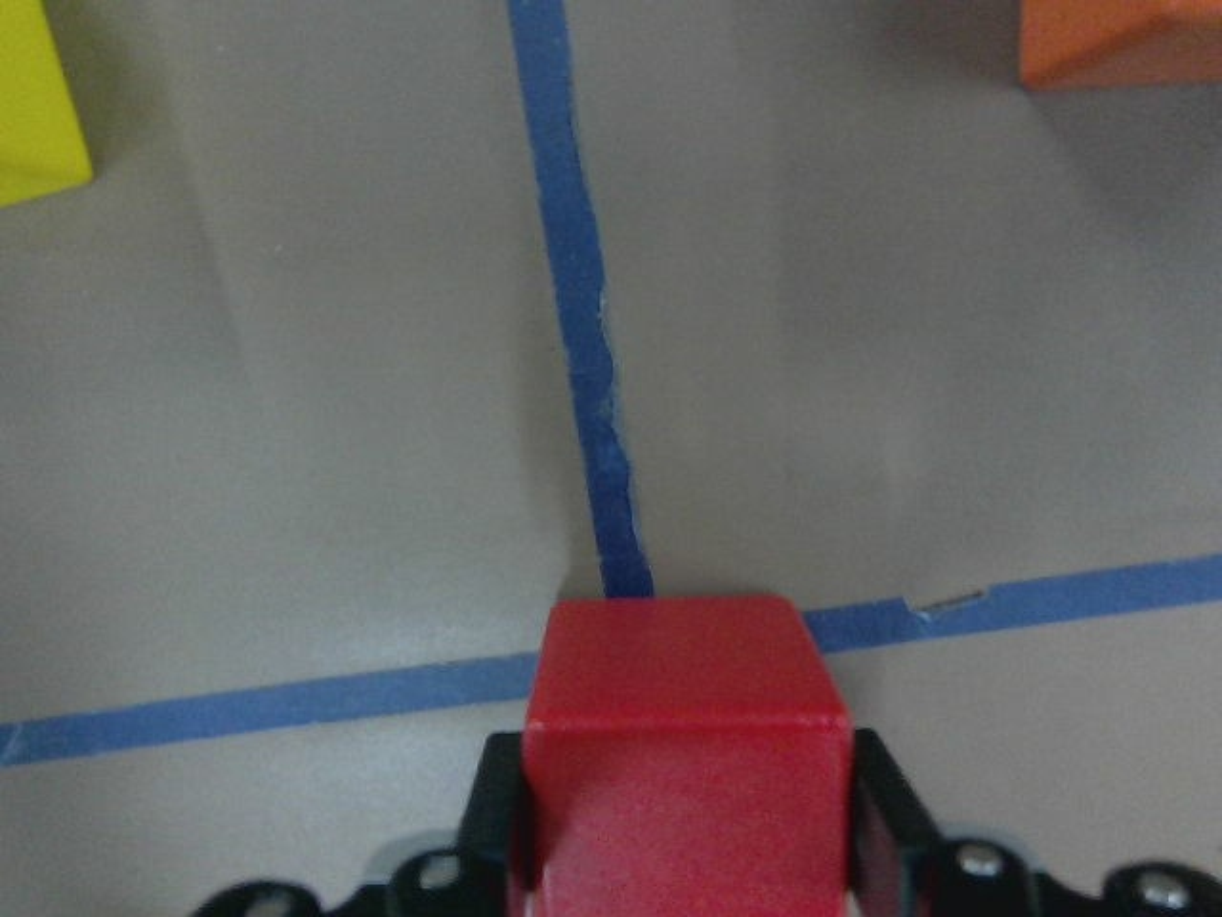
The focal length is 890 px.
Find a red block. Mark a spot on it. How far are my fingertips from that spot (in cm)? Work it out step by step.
Where the fingertips would meet: at (680, 778), depth ≈ 16.0 cm
Red block: at (690, 749), depth ≈ 12.8 cm
Forward = object depth − fingertip depth = 12.8 − 16.0 = -3.2 cm
Right of the fingertips ≈ -0.1 cm
Down from the fingertips ≈ -1.6 cm
Total distance = √(forward² + right² + down²) = √((-3.2)² + (-0.1)² + (-1.6)²) = 3.6 cm
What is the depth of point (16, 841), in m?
0.20
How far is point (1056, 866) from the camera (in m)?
0.19
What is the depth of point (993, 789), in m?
0.18
